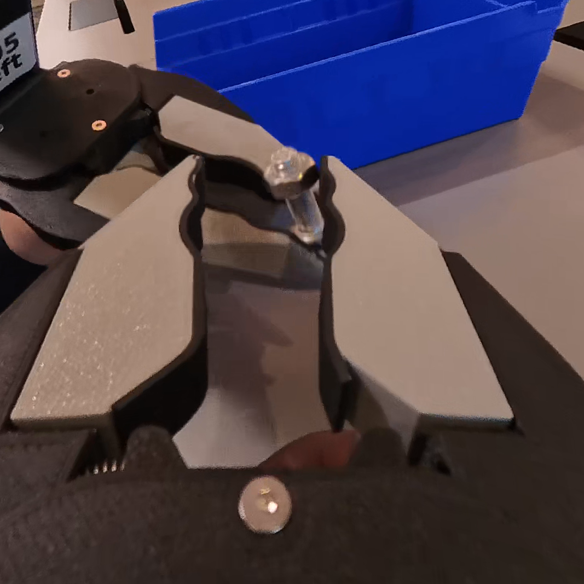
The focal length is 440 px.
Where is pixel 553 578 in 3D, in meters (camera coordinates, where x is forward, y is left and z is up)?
(0.053, -0.026, -0.027)

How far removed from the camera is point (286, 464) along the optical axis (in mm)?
217

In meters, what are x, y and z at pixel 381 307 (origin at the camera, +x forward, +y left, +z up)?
(0.083, -0.015, -0.001)

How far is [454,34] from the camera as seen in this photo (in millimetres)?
267

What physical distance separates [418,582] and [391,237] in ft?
0.204

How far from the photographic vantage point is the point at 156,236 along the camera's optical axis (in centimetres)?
9.4

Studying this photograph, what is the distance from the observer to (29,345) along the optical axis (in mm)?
73

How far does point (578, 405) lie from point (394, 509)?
35 millimetres

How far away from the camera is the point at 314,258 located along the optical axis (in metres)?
0.156

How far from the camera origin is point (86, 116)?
166mm

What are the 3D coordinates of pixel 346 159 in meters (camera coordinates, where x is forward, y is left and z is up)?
(0.331, -0.040, 0.107)

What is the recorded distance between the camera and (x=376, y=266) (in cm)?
9.1

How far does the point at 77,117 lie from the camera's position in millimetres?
166

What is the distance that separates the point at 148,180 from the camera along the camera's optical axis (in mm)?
159
